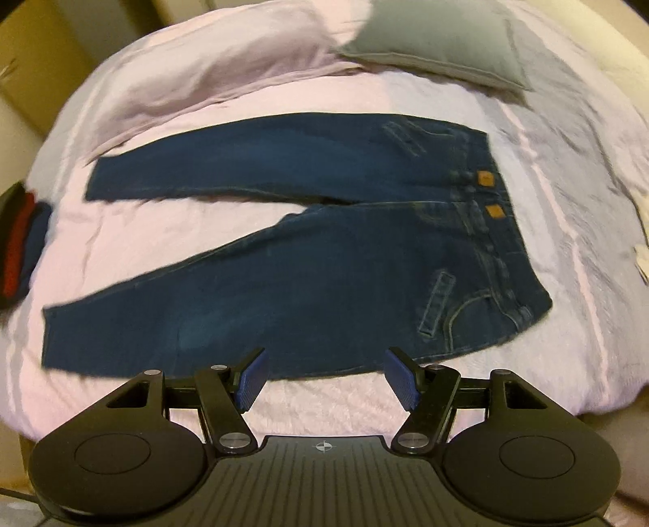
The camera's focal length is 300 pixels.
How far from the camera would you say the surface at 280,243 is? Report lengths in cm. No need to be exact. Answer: 40 centimetres
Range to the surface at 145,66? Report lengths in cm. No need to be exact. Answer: 54 centimetres
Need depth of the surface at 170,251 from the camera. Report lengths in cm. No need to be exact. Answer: 46 centimetres
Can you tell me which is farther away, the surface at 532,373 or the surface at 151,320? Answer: The surface at 151,320
